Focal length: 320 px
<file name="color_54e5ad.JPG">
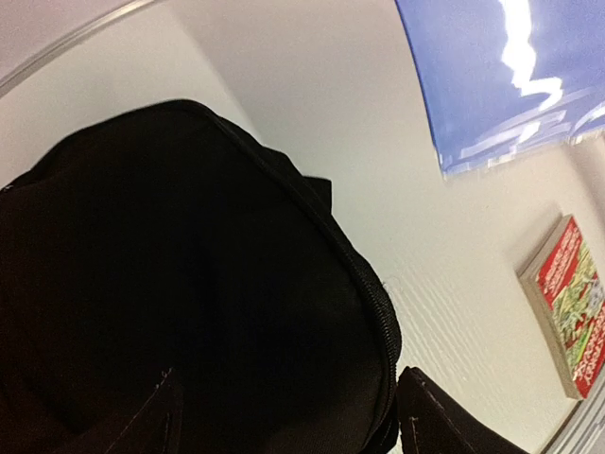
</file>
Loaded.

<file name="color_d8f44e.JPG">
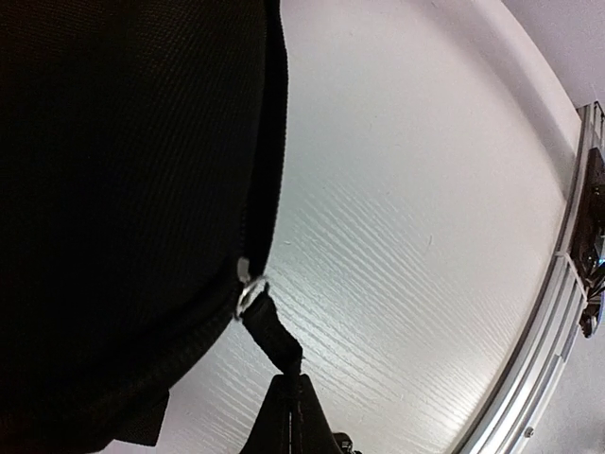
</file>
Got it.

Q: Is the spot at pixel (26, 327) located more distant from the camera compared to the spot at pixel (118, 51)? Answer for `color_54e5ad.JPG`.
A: no
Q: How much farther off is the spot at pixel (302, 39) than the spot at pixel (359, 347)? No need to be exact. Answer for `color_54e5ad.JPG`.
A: I'd say 17 centimetres.
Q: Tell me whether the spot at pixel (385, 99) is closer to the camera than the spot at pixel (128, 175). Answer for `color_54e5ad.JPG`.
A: no
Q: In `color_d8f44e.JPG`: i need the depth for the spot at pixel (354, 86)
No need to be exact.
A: It's about 20 centimetres away.
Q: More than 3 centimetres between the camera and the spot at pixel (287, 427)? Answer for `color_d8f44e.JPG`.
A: yes
